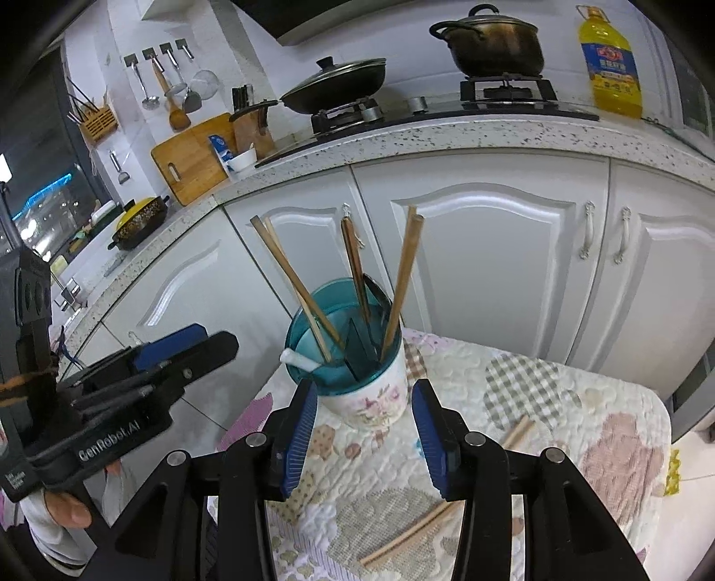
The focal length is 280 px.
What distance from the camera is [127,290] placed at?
481 mm

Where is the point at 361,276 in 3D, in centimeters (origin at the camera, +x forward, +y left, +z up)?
(26.5, -0.1, 3.9)

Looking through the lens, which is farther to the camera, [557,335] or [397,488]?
[557,335]

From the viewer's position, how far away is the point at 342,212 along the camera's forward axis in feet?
1.75

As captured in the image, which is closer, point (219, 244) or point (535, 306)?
point (535, 306)

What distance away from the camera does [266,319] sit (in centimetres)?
89.9

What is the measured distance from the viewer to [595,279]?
1.191ft

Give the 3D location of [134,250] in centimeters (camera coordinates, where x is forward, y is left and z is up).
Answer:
(67.0, 75.2, 22.4)

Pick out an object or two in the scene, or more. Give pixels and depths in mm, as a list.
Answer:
- utensil holder (358, 371): 286 mm

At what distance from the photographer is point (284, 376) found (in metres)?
0.42

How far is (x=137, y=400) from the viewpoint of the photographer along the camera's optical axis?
0.08m

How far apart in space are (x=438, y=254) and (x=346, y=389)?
373mm

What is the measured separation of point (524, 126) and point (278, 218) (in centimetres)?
56.5

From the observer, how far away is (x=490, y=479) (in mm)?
60

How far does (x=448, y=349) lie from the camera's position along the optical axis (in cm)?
35.7

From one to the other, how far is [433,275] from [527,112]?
0.38m

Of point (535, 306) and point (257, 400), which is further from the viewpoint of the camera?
point (535, 306)

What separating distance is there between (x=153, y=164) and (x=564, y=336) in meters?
1.47
